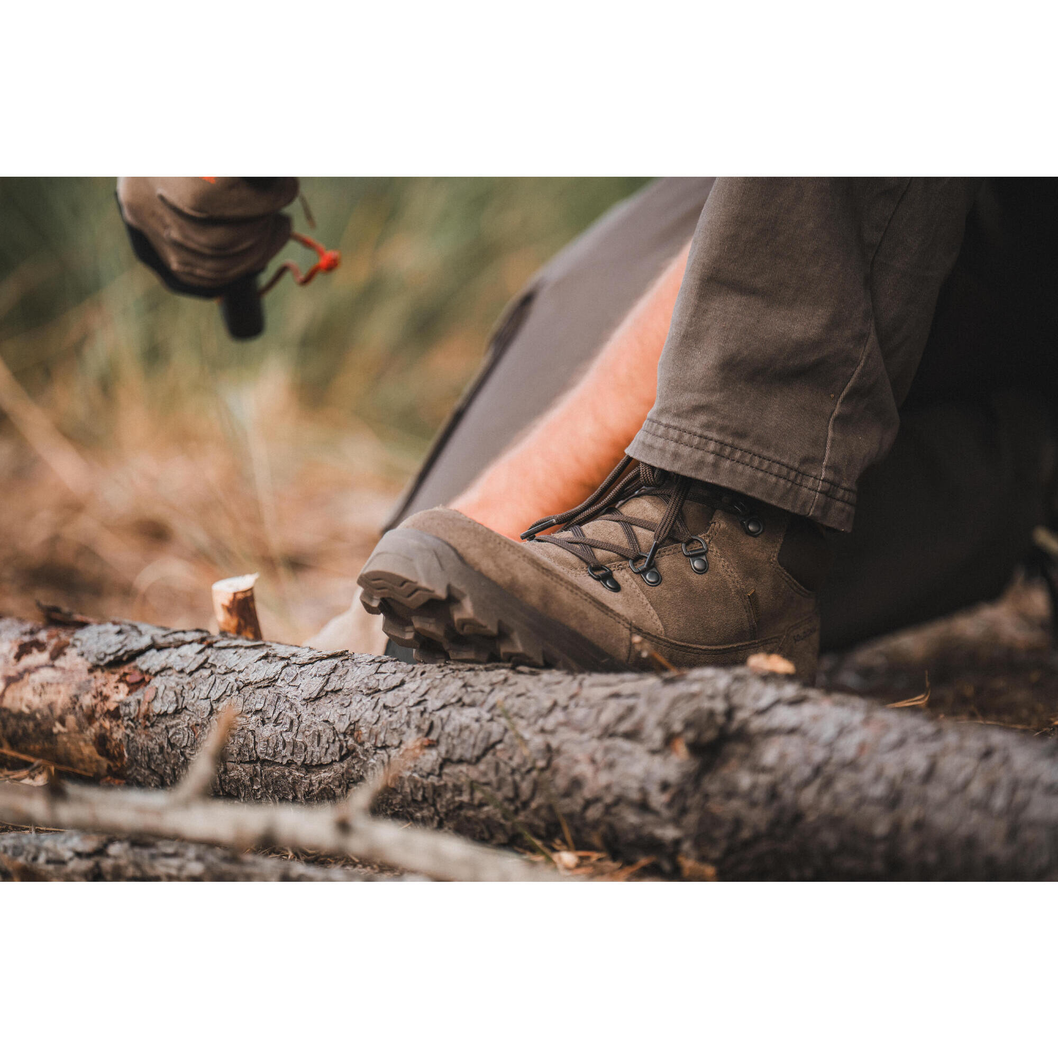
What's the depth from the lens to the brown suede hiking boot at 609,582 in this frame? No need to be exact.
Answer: 23 inches
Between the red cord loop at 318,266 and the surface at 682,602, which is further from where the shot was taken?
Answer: the red cord loop at 318,266
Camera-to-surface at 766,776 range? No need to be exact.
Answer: 19 inches
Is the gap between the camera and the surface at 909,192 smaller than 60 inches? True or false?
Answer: true
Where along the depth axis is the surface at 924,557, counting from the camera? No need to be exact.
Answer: 34 inches
